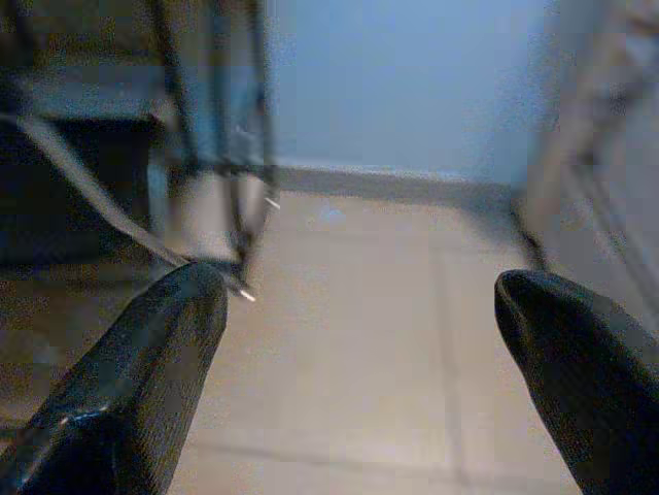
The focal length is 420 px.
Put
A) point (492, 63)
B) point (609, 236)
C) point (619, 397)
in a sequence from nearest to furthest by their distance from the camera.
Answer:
1. point (619, 397)
2. point (609, 236)
3. point (492, 63)

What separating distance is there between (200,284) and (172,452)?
3.1 centimetres

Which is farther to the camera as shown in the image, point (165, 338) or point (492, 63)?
point (492, 63)

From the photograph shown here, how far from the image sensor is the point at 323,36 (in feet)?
2.950

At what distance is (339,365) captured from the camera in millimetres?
816

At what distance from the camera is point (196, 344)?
82mm

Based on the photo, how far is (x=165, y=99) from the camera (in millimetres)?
951

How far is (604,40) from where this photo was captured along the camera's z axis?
0.758 m

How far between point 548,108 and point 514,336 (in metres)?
1.031

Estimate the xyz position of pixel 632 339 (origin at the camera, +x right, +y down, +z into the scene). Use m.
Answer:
(0.047, 0.015, 0.065)

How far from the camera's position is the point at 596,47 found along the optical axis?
0.784m

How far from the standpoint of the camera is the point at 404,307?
89.4cm

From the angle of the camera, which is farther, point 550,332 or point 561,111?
point 561,111

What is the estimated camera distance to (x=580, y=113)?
836 mm

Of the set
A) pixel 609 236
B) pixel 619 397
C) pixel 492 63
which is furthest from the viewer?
pixel 492 63

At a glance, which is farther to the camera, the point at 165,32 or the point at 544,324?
the point at 165,32

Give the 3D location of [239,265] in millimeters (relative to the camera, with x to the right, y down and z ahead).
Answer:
(-198, 45, 938)

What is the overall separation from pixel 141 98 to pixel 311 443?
78.9cm

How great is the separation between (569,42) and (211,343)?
103.7 centimetres

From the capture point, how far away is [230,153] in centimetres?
82.6

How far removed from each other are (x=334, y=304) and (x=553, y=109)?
0.648 m

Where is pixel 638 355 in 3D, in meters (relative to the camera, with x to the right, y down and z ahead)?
(0.046, 0.016, 0.062)

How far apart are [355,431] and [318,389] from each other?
100 mm
